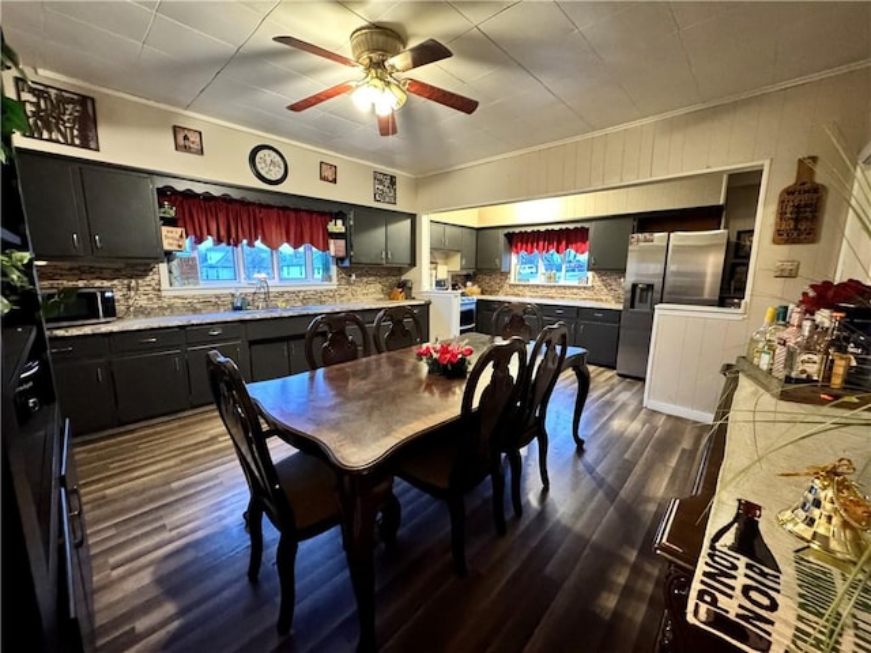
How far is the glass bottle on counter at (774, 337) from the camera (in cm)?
174.1
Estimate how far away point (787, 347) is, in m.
1.566
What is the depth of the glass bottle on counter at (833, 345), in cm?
139.1
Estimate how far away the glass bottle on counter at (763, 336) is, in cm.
185.7
